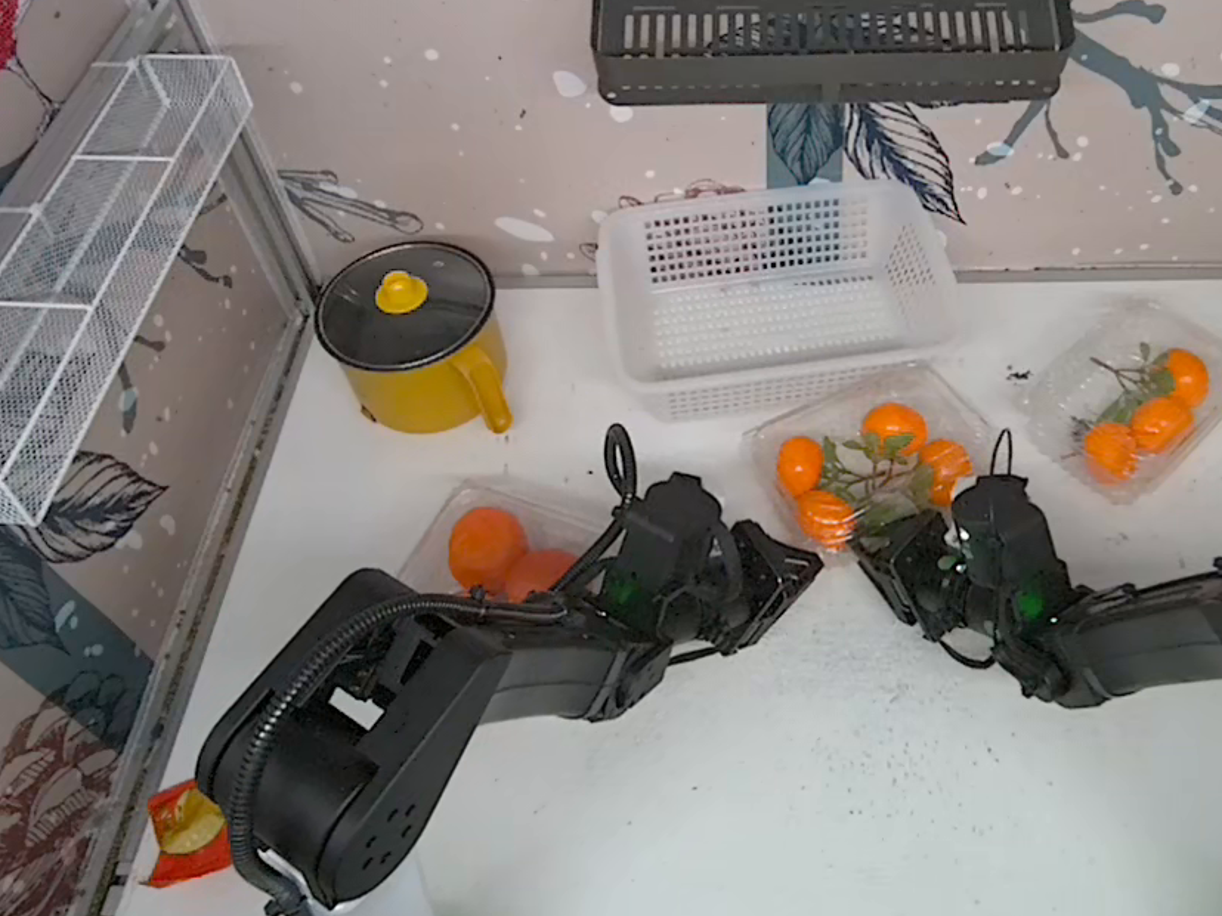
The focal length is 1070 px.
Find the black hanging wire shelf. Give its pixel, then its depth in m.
(670, 30), 0.956 m
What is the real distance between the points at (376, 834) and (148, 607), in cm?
64.2
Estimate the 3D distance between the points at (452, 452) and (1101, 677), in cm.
67.3
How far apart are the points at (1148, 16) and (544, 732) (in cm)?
86.7
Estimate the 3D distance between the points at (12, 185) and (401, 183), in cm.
41.4
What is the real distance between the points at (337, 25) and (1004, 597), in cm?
79.5
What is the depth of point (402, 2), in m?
1.02
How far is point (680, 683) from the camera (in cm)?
92.5
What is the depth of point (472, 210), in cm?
121.2
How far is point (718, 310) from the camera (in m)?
1.20
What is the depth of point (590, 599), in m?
0.77
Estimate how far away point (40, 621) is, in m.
0.84
